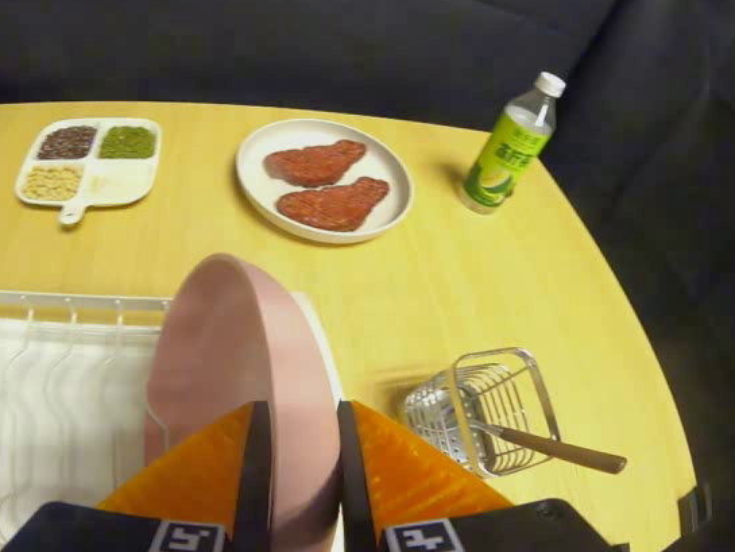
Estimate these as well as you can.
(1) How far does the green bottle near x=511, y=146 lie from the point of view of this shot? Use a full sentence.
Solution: The distance between the lens and the green bottle near x=511, y=146 is 454 mm.
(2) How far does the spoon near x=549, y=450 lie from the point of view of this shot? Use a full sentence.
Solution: The distance between the lens and the spoon near x=549, y=450 is 239 mm.
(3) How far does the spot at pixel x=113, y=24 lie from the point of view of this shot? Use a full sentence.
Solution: The distance between the lens and the spot at pixel x=113, y=24 is 400 mm.
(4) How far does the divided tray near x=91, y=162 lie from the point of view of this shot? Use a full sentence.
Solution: The distance between the lens and the divided tray near x=91, y=162 is 371 mm.
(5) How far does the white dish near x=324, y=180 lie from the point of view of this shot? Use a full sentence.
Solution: The distance between the lens and the white dish near x=324, y=180 is 458 mm.
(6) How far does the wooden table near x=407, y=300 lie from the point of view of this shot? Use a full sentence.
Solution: The distance between the lens and the wooden table near x=407, y=300 is 412 mm.
